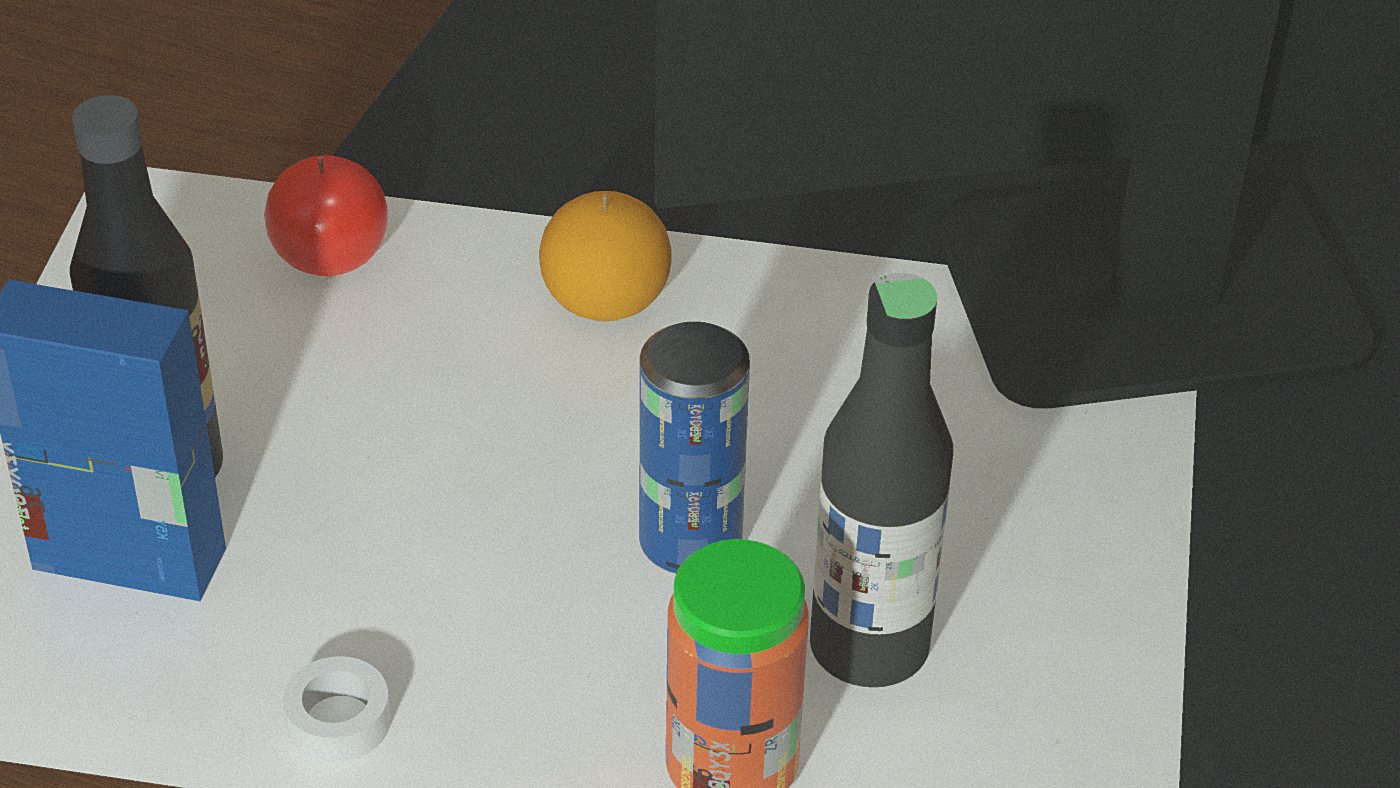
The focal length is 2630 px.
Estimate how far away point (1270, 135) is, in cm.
143.0
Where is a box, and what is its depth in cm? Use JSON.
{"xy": [108, 440], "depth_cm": 125.0}
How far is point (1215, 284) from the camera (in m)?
1.464
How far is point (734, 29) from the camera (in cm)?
131.2
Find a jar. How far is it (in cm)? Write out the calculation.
Location: (735, 667)
Edges: (667, 662), (805, 664)
Span in pixels = sqrt((805 - 667)^2 + (664 - 662)^2) = 138 px
Actual span: about 6.2 cm
Depth = focal length * actual span / span in pixels = 2630 * 6.2 / 138 = 118.2 cm
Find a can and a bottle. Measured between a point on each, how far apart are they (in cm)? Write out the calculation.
Can: pixel (691, 440), depth: about 126.5 cm
Bottle: pixel (883, 499), depth: about 119.5 cm
Difference in the image plane: about 9.1 cm
Depth difference = 126.5 - 119.5 = 7.0 cm
Distance = sqrt(difference in the image plane^2 + depth difference^2) = sqrt(9.1^2 + 7.0^2) = 11.5 cm
